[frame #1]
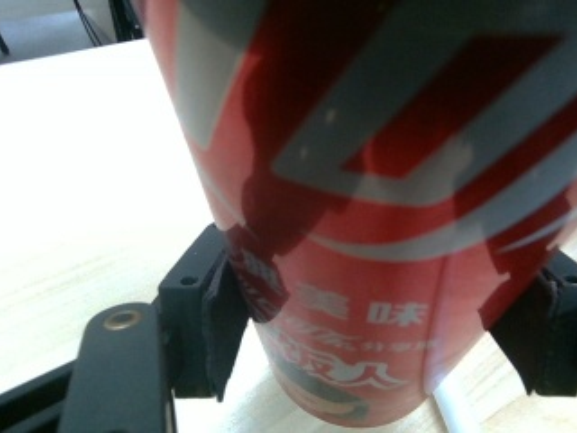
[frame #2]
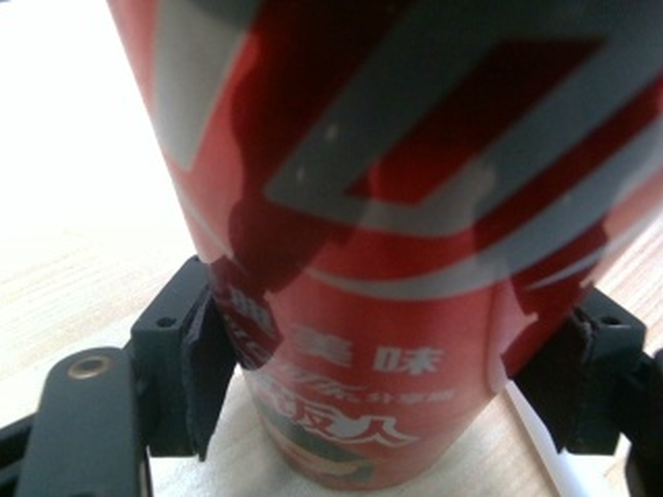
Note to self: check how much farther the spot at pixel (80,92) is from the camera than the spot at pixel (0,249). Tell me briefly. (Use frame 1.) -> The spot at pixel (80,92) is farther by 82 mm.
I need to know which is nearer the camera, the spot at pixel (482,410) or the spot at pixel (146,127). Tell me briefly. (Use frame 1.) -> I'd say the spot at pixel (482,410).
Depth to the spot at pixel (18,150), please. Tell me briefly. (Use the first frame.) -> That's 229 mm.
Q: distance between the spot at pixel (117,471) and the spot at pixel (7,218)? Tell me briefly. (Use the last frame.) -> About 147 mm, straight-line.
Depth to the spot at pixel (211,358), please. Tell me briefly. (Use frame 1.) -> 73 mm.
